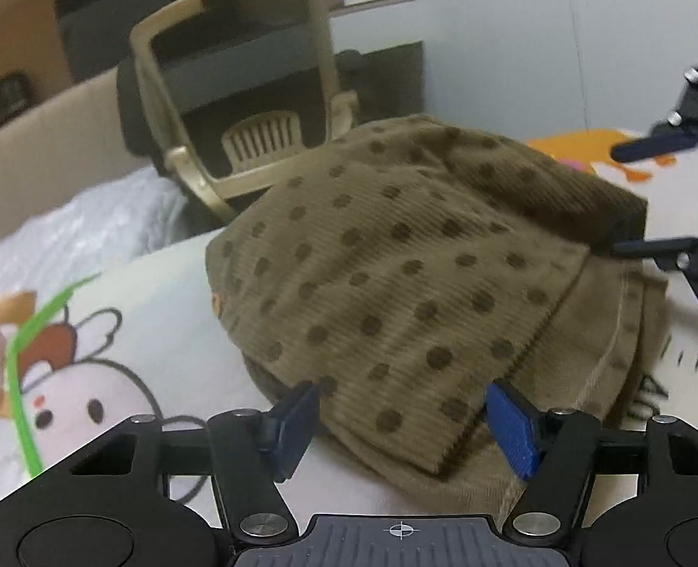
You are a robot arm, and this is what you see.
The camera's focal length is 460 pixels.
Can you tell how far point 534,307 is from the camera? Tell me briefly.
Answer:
It's 17.9cm away.
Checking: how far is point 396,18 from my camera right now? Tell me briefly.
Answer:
Somewhere near 136.1cm.
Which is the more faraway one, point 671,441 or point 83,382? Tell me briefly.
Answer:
Point 83,382, it's more distant.
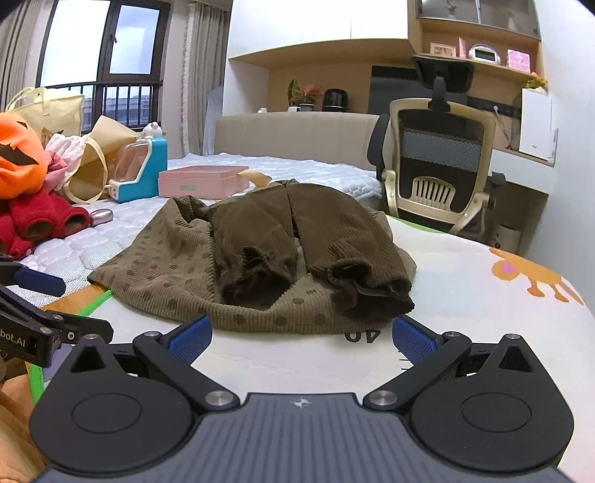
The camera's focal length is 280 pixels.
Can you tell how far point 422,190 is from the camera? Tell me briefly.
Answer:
It's 109.5cm away.
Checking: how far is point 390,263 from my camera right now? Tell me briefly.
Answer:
Somewhere near 25.7cm.
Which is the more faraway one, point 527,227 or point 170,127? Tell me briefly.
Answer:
Point 170,127, it's more distant.
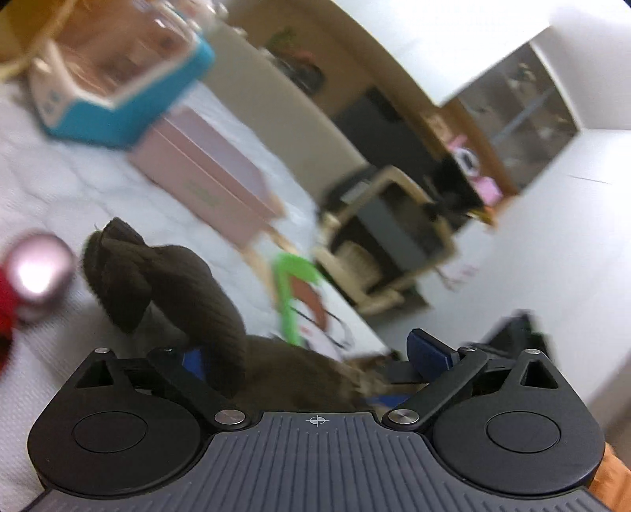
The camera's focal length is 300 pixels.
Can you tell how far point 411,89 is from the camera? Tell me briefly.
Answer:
It's 138.3cm away.
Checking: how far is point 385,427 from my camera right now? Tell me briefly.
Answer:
Somewhere near 5.8cm.
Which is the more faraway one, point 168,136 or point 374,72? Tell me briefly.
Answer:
Point 374,72, it's more distant.
